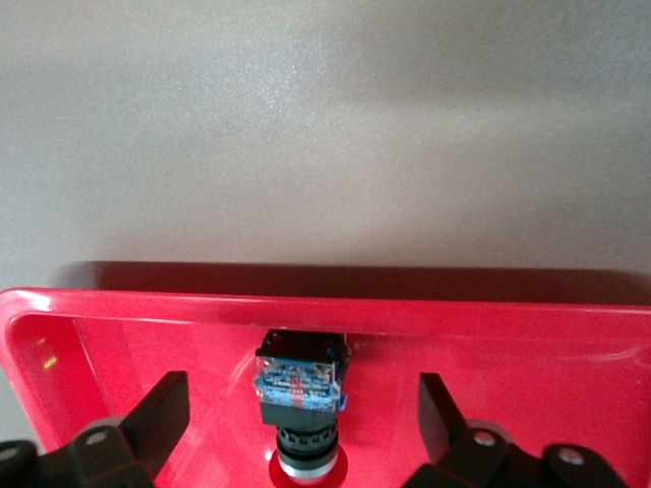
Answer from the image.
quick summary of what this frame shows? A black two-finger gripper is over a shiny pinkish-red bin on a grey surface, with a push-button switch that has a clear blue-tinted section and a red cap lying inside.
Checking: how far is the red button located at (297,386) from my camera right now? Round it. Around 16 cm.
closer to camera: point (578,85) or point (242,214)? That would be point (578,85).
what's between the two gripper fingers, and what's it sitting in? A push-button switch, in a red bin.
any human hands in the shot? No, none visible.
